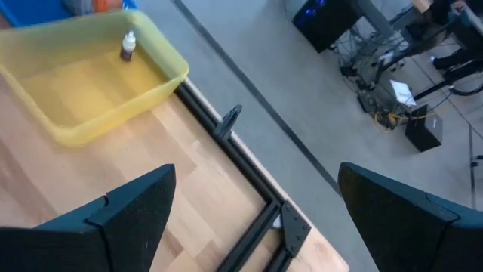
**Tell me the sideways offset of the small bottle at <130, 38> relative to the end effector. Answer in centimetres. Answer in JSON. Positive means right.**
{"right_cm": -16.7}

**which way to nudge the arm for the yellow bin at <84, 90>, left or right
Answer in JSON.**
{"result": "left"}

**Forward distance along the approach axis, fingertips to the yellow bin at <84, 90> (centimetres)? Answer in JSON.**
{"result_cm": 23.0}

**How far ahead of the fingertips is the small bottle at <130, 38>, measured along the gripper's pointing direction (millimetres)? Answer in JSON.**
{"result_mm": 278}

